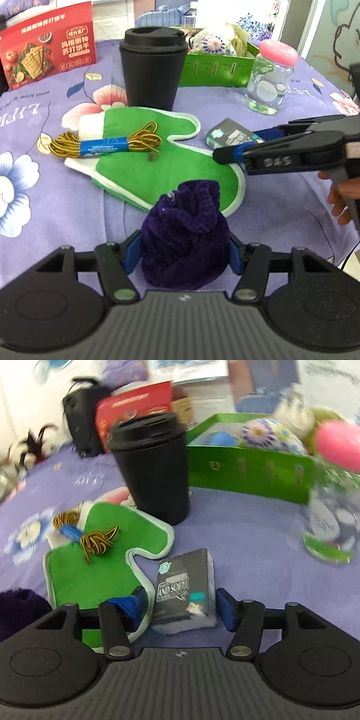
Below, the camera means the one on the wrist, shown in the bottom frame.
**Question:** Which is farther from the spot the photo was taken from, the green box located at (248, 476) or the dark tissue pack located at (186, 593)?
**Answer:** The green box, I'd say.

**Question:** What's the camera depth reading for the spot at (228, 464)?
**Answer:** Estimated at 9.8 inches.

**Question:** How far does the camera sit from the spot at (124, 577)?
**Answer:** 7.1 inches or so.

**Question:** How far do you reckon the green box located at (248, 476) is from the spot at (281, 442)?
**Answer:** About 2.7 inches.

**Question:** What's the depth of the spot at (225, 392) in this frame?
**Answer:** 16.1 inches from the camera.

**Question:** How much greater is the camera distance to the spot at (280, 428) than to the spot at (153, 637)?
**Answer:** I'd say 1.5 inches.

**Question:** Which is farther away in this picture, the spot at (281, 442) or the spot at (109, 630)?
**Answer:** My answer is the spot at (281, 442).

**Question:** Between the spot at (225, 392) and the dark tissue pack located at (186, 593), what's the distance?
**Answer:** They're about 19.8 inches apart.

